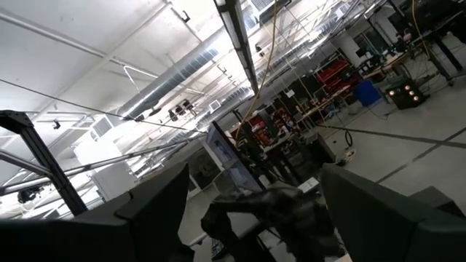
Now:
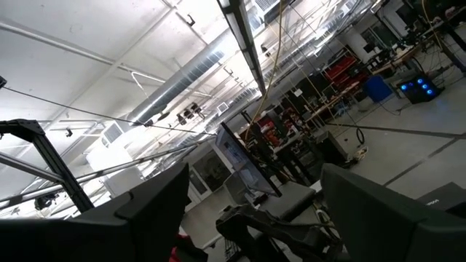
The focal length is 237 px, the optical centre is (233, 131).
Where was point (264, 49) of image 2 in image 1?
[258, 49]
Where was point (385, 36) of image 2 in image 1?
[377, 42]
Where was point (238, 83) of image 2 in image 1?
[231, 81]
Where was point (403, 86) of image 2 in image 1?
[391, 92]
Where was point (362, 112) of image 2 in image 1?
[351, 115]
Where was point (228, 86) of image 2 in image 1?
[221, 84]
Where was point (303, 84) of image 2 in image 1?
[295, 85]
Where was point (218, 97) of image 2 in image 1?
[211, 95]
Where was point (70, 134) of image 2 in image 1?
[57, 126]
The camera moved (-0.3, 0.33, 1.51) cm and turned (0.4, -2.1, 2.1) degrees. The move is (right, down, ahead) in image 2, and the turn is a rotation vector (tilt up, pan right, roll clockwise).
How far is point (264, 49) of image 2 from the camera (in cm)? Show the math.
In image 1: (258, 49)
Lens distortion: small
Without the rotation = (258, 49) rotated by (-0.4, 2.1, -2.1) degrees = (264, 49)
Parallax in x = 264 - 264 = 0 px, too small to triangulate
Estimated depth ≈ 521.3 cm
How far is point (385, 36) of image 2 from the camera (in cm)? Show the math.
In image 1: (377, 42)
Lens distortion: small
Without the rotation = (377, 42) rotated by (-0.4, 2.1, -2.1) degrees = (385, 36)
Parallax in x = 385 - 385 = 0 px, too small to triangulate
Estimated depth ≈ 476.5 cm
